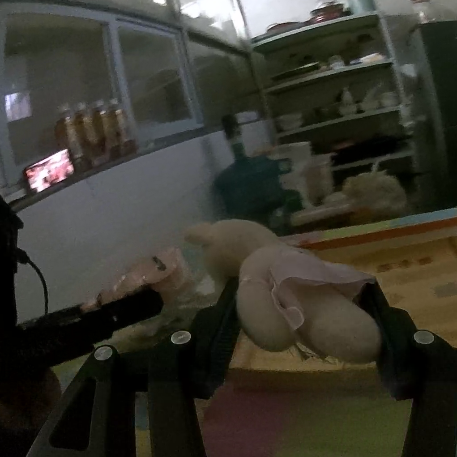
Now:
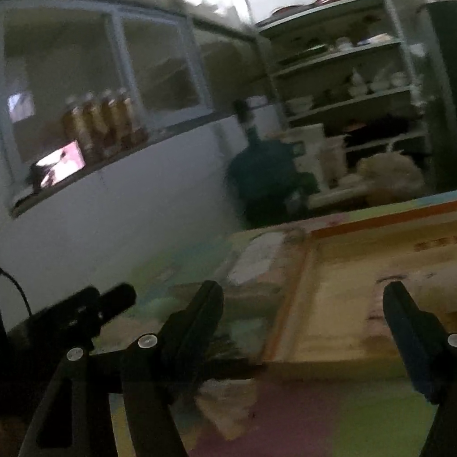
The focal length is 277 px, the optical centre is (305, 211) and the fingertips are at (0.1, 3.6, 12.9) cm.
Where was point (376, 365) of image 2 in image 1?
[331, 376]
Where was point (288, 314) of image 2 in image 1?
[252, 325]
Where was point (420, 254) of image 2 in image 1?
[382, 275]
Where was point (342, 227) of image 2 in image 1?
[312, 246]
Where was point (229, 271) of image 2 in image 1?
[203, 281]
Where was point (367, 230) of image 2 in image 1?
[336, 249]
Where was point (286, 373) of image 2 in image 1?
[242, 380]
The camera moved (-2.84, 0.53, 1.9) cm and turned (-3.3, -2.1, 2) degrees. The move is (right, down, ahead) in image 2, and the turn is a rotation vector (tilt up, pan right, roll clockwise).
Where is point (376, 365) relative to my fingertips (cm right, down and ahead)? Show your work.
In image 1: (331, 376)
Lens distortion: too large to triangulate
Estimated depth: about 18.3 cm
Right of the camera: about 5.4 cm
Down from the camera: about 11.8 cm
From the fingertips = (right, down, depth) - fingertips = (5.4, 11.8, 18.3) - (0.1, 3.6, 12.9) = (5.3, 8.2, 5.4) cm
If I closed now, would that point be between the fingertips? no
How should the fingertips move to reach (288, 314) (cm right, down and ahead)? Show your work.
In image 1: (252, 325)
Lens distortion: too large to triangulate
Estimated depth: about 26.8 cm
Right of the camera: about -1.8 cm
Down from the camera: about 10.6 cm
From the fingertips = (right, down, depth) - fingertips = (-1.8, 10.6, 26.8) - (0.1, 3.6, 12.9) = (-1.9, 7.0, 13.9) cm
If I closed now, would that point be between the fingertips? no
